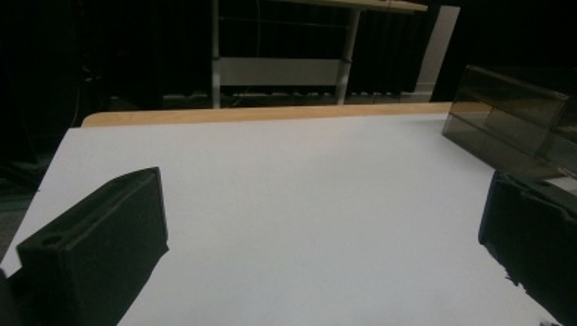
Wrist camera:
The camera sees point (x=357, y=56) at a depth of 2.47 m.
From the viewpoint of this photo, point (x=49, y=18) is 1.10 m away.
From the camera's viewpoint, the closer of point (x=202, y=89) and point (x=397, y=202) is point (x=397, y=202).
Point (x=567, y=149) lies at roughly 0.36 m from the camera.
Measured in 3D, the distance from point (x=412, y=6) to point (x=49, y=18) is 1.55 m.
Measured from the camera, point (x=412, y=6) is 1.61 m away.
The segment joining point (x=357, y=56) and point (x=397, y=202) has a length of 2.36 m.
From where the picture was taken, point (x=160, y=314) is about 0.19 m away.
